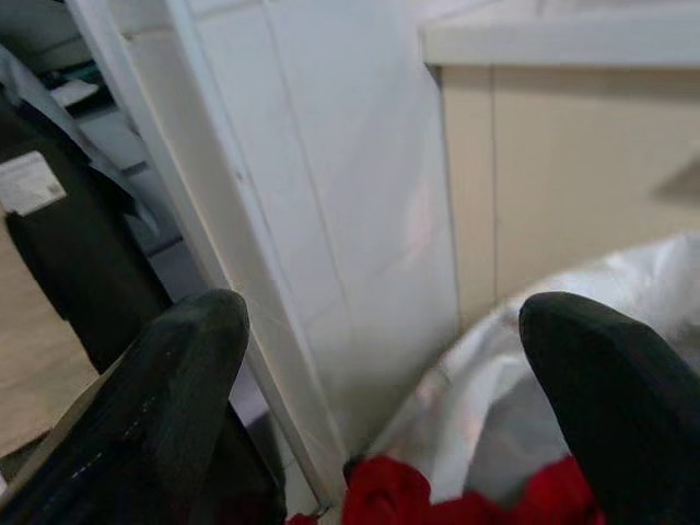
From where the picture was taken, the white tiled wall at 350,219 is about 44 centimetres away.
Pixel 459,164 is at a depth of 50 centimetres.
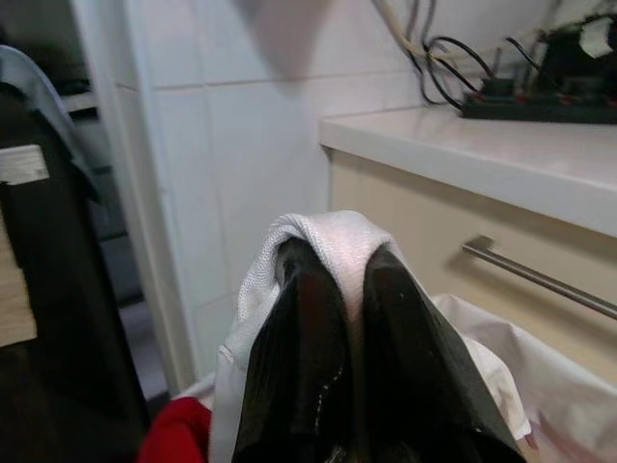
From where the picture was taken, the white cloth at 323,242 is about 8 centimetres away.
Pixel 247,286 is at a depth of 11 centimetres.
